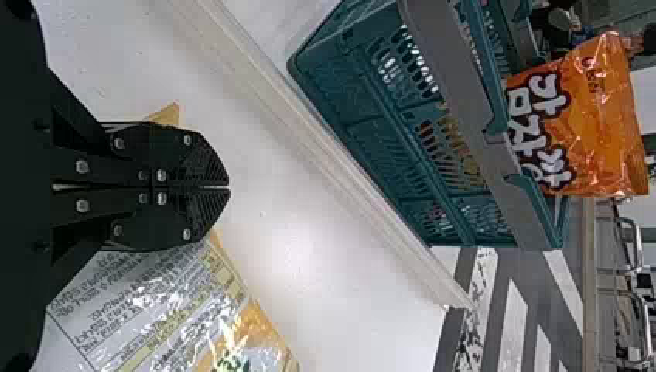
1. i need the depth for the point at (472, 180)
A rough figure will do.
Approx. 0.33 meters.
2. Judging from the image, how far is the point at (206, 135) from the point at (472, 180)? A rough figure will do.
Approx. 0.25 meters.
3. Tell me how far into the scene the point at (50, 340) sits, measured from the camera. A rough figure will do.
Approx. 0.17 meters.
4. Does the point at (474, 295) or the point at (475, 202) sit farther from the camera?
The point at (474, 295).
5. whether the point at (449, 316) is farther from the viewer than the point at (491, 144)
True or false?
True.
